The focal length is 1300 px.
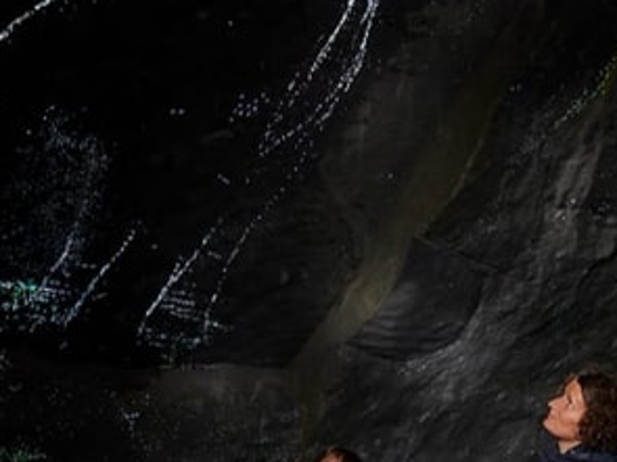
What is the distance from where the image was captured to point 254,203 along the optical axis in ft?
16.7

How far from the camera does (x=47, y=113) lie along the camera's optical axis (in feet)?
14.2

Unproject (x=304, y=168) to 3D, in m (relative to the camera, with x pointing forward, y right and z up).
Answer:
(5.00, -0.01, 0.24)

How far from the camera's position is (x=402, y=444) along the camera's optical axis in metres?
6.33

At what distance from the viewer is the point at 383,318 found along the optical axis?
5746 millimetres

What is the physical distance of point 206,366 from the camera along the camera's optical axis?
6086mm

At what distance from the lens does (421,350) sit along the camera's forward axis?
597 cm

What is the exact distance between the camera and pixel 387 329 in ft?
19.0

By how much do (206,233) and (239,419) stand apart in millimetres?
1292

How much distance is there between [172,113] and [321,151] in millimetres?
680

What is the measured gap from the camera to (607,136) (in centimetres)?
509

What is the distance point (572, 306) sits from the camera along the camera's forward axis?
5.90 metres

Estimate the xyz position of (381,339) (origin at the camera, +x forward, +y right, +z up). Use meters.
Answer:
(5.88, 0.33, -0.48)

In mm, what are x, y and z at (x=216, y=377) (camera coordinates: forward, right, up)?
(6114, -418, -670)

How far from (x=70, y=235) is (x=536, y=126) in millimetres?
1809
